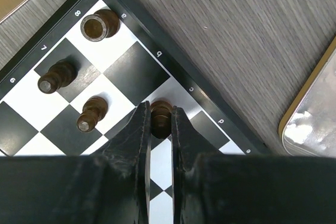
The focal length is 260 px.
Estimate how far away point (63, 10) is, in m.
0.16
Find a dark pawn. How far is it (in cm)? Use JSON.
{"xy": [55, 76], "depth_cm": 14.8}
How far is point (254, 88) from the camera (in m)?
0.19
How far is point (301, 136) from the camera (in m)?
0.20
